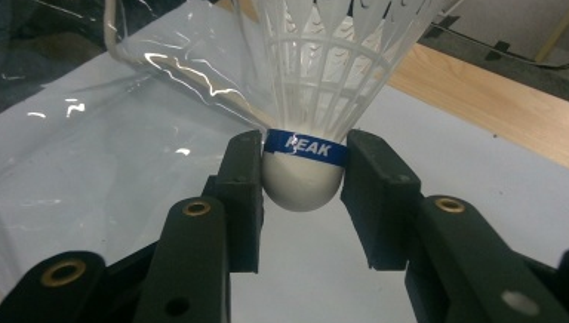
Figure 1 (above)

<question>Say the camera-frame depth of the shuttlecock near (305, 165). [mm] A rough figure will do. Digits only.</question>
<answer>97</answer>
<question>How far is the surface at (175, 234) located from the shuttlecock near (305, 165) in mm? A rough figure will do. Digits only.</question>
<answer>45</answer>
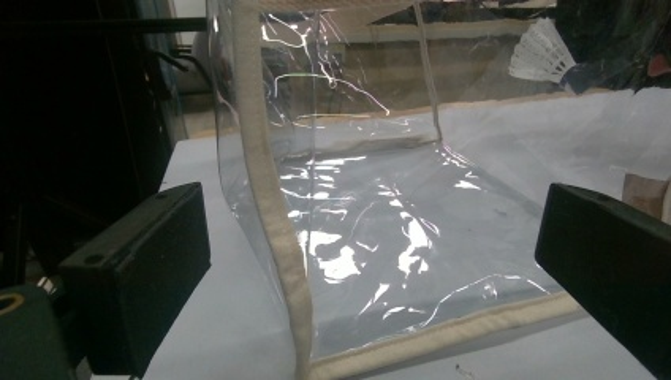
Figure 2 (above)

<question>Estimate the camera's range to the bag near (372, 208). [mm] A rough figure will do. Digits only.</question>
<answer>274</answer>
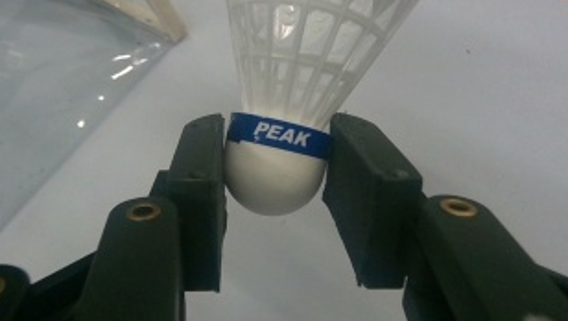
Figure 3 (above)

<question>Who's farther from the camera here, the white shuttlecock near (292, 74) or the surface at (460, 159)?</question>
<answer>surface at (460, 159)</answer>
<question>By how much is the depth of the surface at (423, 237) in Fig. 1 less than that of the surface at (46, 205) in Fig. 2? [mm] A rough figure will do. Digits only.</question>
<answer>973</answer>
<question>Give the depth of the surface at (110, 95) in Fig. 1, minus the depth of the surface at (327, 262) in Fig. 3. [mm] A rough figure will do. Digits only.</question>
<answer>180</answer>
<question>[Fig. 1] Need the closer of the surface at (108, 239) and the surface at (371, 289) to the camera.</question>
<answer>surface at (371, 289)</answer>
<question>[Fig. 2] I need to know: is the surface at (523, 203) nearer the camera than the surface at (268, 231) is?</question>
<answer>no</answer>
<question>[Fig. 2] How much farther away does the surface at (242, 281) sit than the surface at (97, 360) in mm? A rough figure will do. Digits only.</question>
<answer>149</answer>
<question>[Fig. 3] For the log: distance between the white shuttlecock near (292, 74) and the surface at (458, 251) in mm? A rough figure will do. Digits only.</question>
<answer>54</answer>
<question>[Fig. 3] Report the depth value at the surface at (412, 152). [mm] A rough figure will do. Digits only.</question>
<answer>180</answer>
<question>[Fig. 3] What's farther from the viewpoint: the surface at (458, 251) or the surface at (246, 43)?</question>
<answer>surface at (246, 43)</answer>
